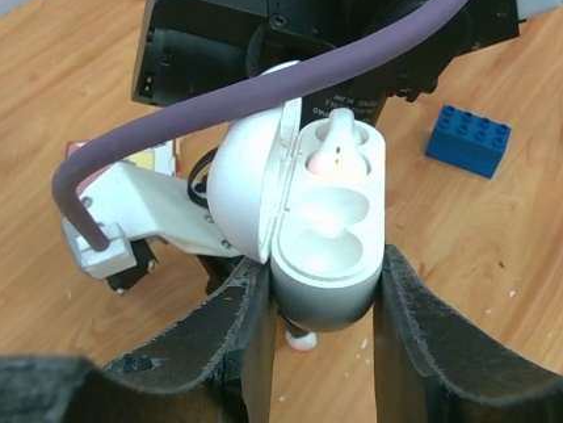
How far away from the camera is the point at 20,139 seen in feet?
1.69

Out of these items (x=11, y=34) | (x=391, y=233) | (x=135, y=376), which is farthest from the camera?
(x=11, y=34)

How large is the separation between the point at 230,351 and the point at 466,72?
0.55 meters

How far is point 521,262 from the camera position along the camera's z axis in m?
0.45

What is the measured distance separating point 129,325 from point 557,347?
315 mm

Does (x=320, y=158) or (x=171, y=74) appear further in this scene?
(x=171, y=74)

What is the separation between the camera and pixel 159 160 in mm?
477

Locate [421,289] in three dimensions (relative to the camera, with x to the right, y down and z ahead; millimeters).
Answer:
(28, 15, 110)

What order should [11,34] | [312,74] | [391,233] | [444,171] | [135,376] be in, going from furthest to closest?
[11,34] → [444,171] → [391,233] → [312,74] → [135,376]

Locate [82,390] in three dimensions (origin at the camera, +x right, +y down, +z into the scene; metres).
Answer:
(-0.012, 0.011, 0.036)

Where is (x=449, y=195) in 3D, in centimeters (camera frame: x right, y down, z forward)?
(14.7, -1.4, 48.6)

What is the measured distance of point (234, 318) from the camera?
0.10 m

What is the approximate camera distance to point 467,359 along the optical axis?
78mm

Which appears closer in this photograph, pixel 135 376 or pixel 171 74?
pixel 135 376

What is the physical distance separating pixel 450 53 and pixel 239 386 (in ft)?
0.58

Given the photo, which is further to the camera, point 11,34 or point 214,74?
point 11,34

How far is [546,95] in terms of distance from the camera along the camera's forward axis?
554 mm

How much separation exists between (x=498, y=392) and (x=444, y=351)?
0.02 metres

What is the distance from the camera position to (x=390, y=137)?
520mm

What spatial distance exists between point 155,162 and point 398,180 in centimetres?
20.7

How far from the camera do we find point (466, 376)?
70 millimetres

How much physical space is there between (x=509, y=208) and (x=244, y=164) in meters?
0.42

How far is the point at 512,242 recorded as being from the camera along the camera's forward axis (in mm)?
460
